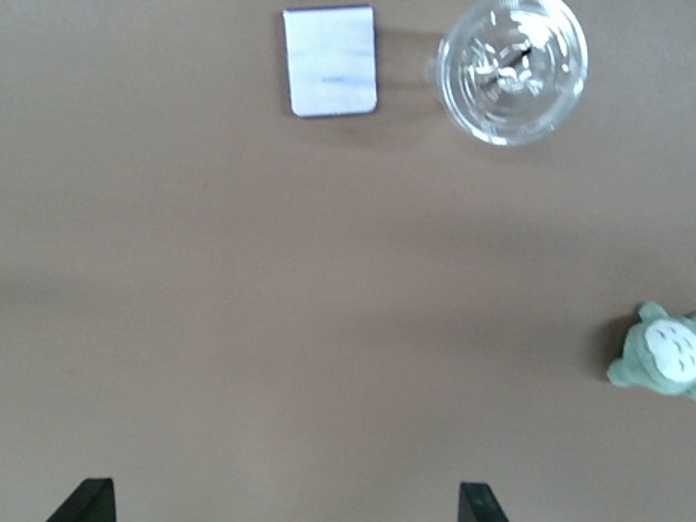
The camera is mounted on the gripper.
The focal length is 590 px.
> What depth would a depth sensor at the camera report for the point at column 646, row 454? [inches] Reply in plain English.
Approximately 26.7 inches.
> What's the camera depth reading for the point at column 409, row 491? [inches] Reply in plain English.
It's roughly 26.1 inches from the lens.
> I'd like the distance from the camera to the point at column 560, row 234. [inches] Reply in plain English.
It's roughly 23.0 inches from the lens.
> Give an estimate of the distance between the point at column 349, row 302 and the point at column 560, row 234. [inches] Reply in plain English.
The distance is about 8.7 inches.
